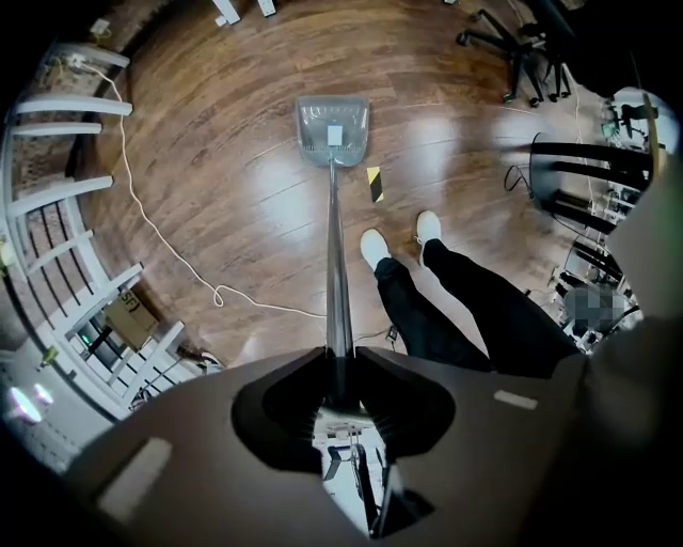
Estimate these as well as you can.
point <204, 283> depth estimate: 74 cm
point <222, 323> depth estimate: 88 cm
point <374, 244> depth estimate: 66 cm
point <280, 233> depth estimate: 65 cm
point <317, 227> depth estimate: 66 cm
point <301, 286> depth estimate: 79 cm
